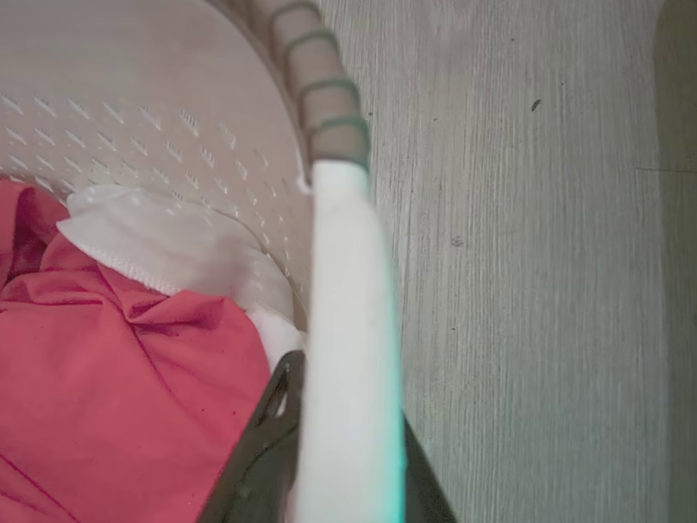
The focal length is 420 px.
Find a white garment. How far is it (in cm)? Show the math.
Pixel: (164, 242)
Endpoints: (171, 294), (221, 215)
Apparent span = √((221 − 171)² + (294 − 215)²) = 93 px
Actual span ≈ 3.9 cm
Distance = focal length × actual span ÷ apparent span = 420 × 3.9 ÷ 93 = 17.6 cm
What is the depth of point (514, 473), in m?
0.204
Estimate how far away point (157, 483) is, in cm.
15.6
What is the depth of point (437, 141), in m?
0.246
